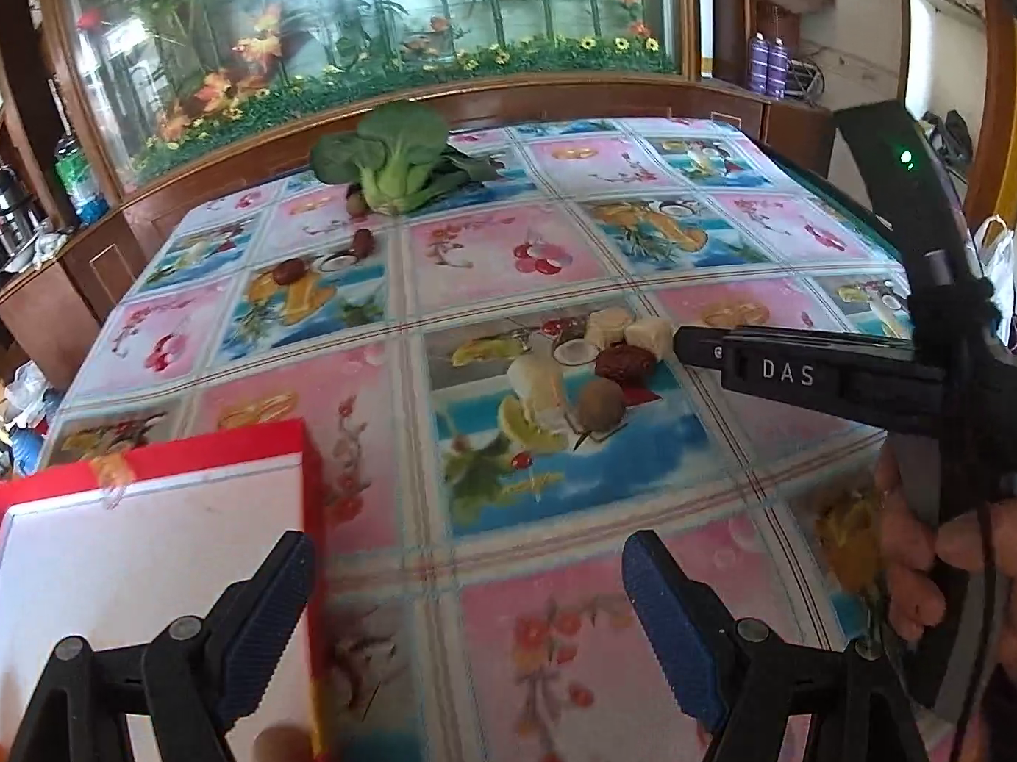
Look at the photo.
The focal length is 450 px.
(1) Before I pick it up, is the kiwi wider than 1 centimetre?
Solution: yes
(2) Report the depth value at the kiwi. Round it. Don't use digits.
Solution: nineteen centimetres
(3) Give me the range from the camera to the brown fruit. Round it. Don't use digits.
Solution: eleven centimetres
